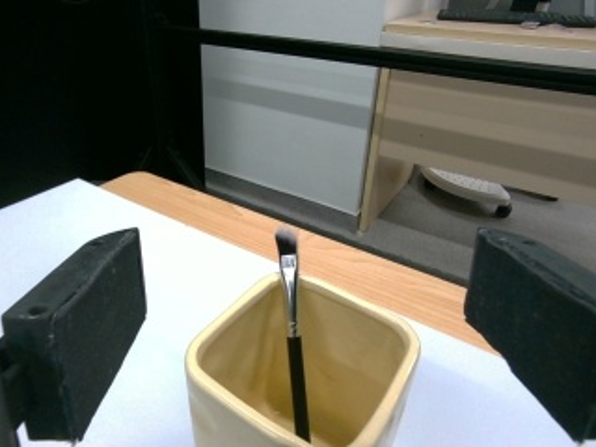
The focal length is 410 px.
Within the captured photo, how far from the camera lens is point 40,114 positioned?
1.25 metres

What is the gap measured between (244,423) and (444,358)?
21.1cm

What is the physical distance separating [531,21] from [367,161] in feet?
2.04

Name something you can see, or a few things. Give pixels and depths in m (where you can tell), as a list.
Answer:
- brush (293, 347)
- cup (362, 373): 0.211 m

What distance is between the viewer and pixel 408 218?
5.498ft

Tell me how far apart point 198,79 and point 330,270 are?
128.5cm

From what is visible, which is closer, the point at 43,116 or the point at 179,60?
the point at 43,116

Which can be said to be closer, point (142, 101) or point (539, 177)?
point (539, 177)

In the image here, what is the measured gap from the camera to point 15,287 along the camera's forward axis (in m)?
0.34

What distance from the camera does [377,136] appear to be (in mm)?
1401

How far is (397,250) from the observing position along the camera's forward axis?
1.49 m

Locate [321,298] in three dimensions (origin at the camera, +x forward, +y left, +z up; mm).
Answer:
(206, -11, -38)

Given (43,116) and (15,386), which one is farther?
(43,116)

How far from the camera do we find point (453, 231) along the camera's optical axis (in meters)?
1.60

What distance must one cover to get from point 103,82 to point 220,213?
116.5cm

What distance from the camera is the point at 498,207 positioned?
1.72m

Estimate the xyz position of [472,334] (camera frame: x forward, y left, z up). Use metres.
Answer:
(0.355, -0.148, -0.095)

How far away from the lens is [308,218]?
1.67 m
